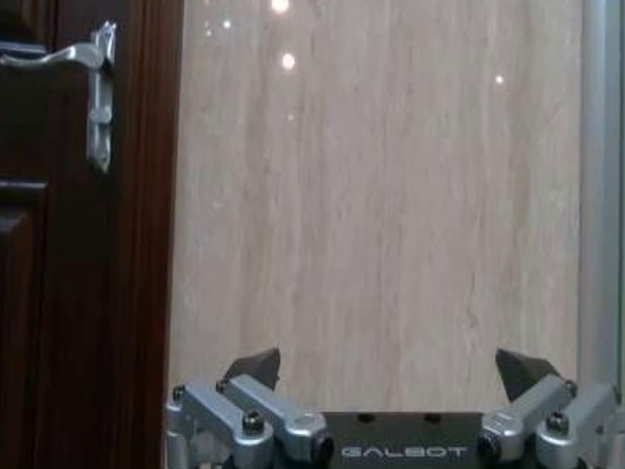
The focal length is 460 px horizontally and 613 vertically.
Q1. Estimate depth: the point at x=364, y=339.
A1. 0.509m

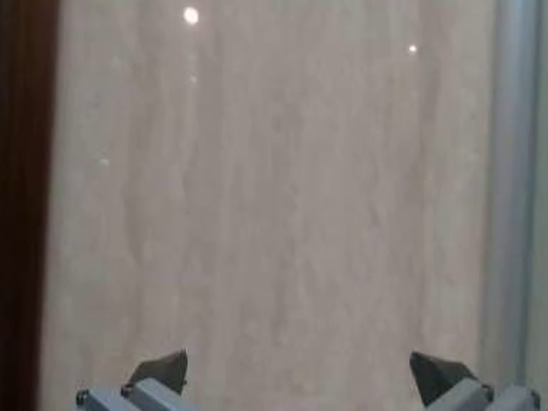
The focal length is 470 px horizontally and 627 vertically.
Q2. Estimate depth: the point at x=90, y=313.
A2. 0.467m

